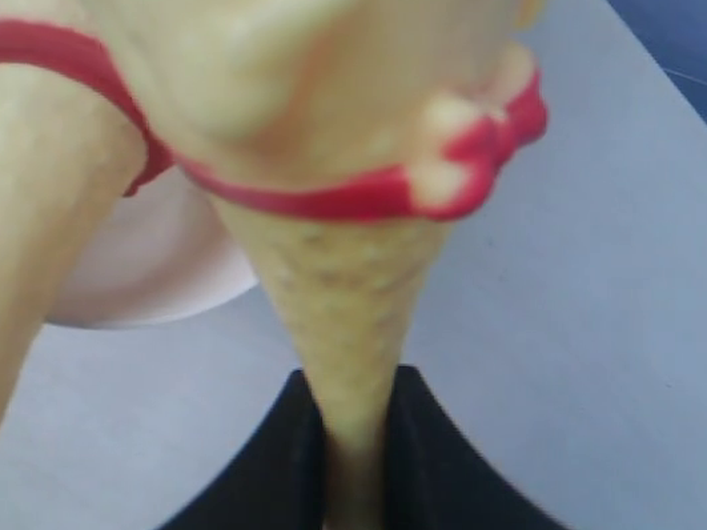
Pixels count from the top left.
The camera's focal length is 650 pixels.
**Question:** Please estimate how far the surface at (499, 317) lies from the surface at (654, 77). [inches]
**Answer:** 7.3 in.

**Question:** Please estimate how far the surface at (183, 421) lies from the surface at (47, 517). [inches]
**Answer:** 2.6 in.

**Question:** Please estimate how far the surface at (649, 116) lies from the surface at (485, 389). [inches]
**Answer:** 8.0 in.

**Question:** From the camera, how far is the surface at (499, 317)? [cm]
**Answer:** 38.7 cm.

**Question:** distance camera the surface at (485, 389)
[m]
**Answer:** 0.389 m.

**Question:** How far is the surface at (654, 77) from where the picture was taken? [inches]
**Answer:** 16.4 in.

